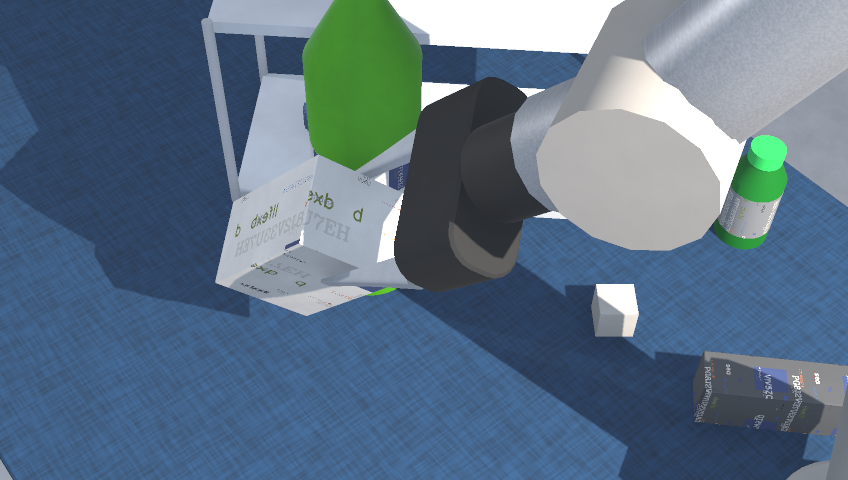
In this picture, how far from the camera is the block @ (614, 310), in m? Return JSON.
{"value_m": 0.924}
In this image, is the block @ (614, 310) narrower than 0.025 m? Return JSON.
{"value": false}
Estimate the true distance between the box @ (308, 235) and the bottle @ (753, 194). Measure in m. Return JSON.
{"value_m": 0.417}
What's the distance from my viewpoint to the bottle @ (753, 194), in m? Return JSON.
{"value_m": 0.957}
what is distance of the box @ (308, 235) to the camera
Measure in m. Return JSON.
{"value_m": 0.747}
